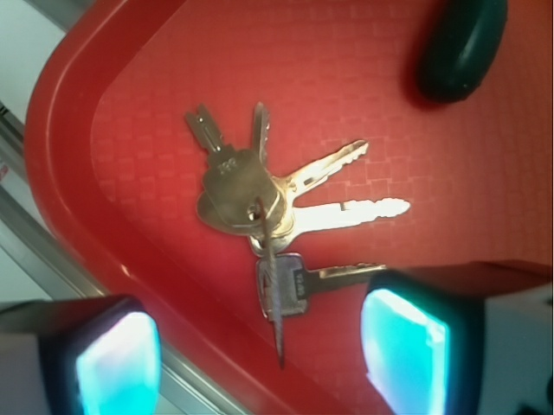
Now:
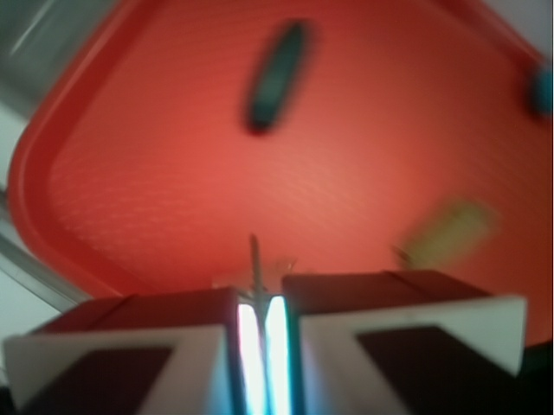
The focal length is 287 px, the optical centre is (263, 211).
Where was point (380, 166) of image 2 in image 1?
out of view
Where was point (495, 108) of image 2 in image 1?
out of view
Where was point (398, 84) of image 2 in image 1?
out of view
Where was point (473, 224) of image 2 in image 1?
out of view
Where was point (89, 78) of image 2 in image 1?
out of view
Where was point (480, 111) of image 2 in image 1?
out of view
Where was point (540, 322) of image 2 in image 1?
out of view
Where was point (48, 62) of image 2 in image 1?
out of view
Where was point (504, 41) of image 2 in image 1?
out of view
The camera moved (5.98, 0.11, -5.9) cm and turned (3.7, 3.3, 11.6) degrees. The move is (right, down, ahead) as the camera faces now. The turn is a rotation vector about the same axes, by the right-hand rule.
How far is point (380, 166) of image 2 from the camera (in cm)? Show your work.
Same point in image 1: out of view, so can't triangulate
Estimated depth ≈ 17.7 cm
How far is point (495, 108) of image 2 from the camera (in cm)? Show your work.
Same point in image 1: out of view, so can't triangulate
Estimated depth ≈ 18.4 cm
